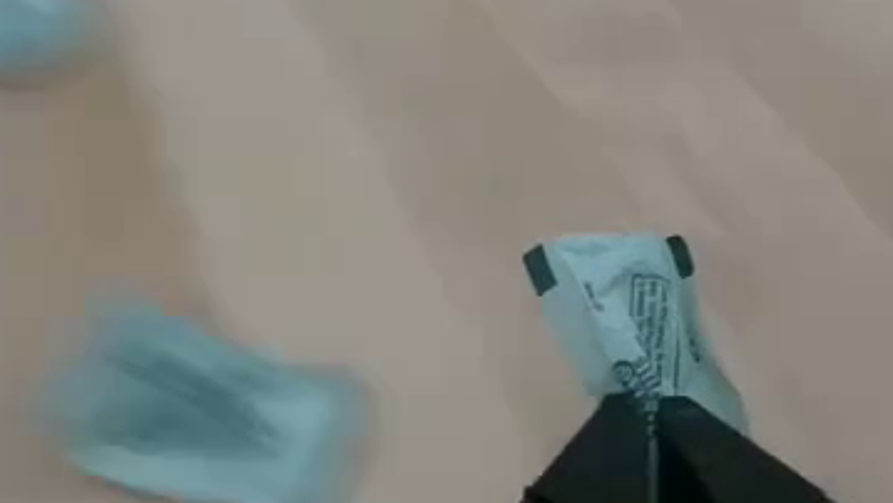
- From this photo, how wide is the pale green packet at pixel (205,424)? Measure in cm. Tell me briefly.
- I'd put it at 3.3 cm.
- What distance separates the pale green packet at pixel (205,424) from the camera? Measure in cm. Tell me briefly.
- 16.0 cm, roughly.
